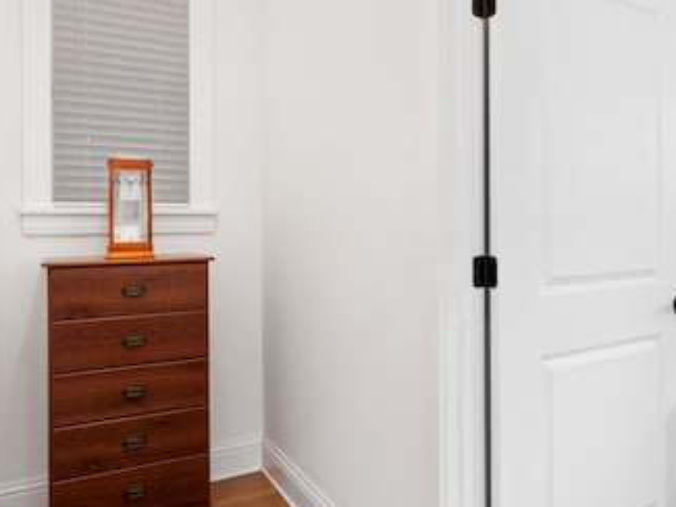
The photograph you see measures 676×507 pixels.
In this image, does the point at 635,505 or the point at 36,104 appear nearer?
the point at 635,505

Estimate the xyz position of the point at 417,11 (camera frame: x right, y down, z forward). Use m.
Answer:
(0.23, -0.70, 1.69)

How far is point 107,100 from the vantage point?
2.89 metres

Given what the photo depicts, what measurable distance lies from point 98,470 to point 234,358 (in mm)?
799

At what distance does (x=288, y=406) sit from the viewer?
289 centimetres

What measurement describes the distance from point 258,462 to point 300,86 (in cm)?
188

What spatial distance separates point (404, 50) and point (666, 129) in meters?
0.98

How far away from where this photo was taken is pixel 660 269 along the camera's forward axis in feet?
6.46

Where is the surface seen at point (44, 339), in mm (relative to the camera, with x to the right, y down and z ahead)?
(-1236, 357, 2862)

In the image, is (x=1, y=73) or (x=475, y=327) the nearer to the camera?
(x=475, y=327)

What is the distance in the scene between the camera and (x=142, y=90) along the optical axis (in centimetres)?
294

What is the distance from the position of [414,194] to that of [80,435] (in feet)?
5.39

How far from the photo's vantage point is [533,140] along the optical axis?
5.44ft

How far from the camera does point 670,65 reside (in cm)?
196

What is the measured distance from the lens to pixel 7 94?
2.73 metres

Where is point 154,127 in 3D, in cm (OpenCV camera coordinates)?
(-84, -60, 296)

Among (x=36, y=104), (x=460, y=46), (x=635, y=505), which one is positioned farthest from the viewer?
(x=36, y=104)

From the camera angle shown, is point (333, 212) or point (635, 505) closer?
point (635, 505)

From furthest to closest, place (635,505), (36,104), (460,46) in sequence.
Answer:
(36,104), (635,505), (460,46)

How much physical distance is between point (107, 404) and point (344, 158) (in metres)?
1.33

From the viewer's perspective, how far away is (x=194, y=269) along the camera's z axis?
266cm

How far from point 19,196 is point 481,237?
2.06 metres

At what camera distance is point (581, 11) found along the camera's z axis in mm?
1732
